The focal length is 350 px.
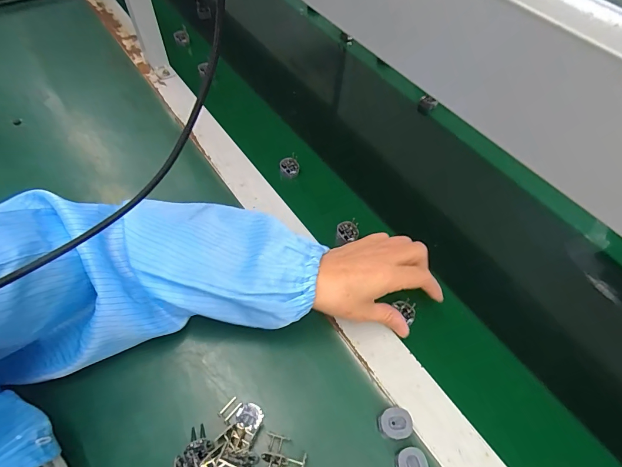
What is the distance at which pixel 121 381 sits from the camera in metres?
0.341

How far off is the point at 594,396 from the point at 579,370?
5.3 cm

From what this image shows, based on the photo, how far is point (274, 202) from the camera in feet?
1.486

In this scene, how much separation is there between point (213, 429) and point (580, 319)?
2.409ft

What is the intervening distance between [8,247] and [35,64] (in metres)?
0.704

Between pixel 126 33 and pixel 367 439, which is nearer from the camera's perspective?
pixel 367 439

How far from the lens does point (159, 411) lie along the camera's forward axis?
33.6 centimetres

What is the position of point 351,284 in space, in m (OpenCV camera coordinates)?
(0.037, 0.047, 0.321)

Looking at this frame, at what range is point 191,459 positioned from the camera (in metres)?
0.301

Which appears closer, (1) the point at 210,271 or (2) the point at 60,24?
(1) the point at 210,271

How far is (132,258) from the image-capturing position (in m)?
0.323

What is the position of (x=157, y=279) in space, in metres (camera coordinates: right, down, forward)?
(-0.139, 0.042, 0.318)

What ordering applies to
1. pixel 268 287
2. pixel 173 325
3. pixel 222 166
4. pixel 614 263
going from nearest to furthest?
pixel 268 287 → pixel 173 325 → pixel 222 166 → pixel 614 263

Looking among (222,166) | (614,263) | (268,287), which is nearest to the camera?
(268,287)

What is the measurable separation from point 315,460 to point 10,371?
28.4cm

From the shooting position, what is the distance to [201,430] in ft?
1.060

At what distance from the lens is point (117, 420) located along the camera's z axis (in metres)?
0.330

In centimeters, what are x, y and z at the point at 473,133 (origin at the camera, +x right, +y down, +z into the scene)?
(29.1, -17.9, 63.3)

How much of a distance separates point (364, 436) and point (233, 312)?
16.6cm

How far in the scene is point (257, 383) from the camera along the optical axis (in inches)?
13.50

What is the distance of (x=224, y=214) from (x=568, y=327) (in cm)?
73.7

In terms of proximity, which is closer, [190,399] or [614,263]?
[190,399]

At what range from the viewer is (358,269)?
0.327 metres
